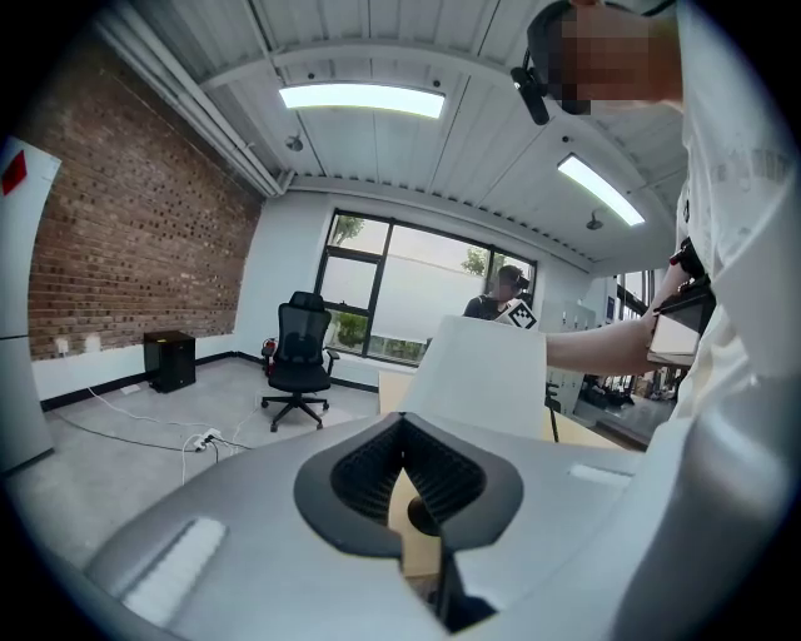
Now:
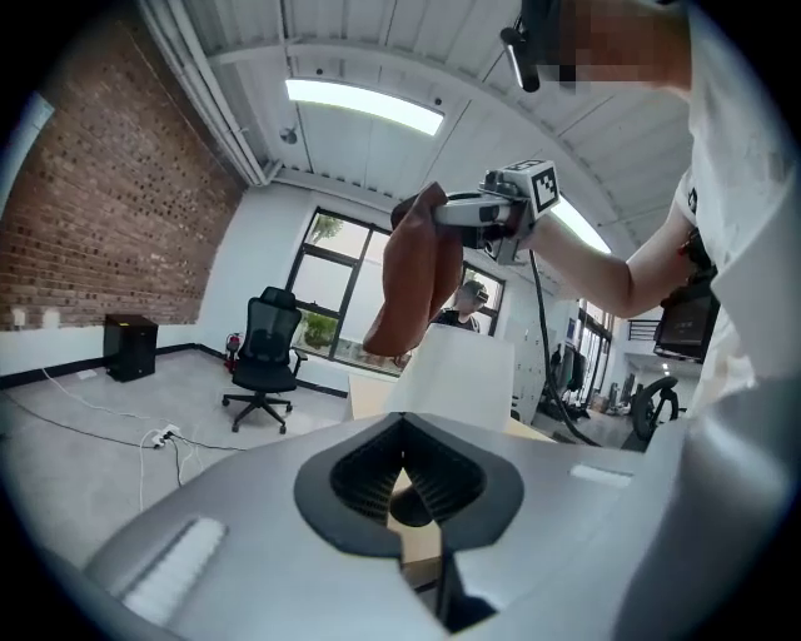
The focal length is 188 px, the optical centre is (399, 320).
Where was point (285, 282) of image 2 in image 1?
[313, 285]
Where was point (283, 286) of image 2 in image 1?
[311, 289]
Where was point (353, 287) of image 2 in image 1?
[379, 283]
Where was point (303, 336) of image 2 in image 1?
[336, 335]
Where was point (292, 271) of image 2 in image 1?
[318, 273]
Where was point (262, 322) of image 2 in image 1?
[293, 326]
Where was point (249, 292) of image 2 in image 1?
[279, 298]
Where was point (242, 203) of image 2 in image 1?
[262, 215]
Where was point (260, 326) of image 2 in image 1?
[292, 329]
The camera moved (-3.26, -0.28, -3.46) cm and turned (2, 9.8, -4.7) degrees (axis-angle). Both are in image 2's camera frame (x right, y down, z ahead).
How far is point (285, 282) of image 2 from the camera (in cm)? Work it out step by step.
In image 1: (313, 285)
Lens distortion: too large to triangulate
Depth: about 241.4 cm
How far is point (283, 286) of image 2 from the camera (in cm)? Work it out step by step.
In image 1: (311, 289)
Lens distortion: too large to triangulate
Depth: about 237.9 cm
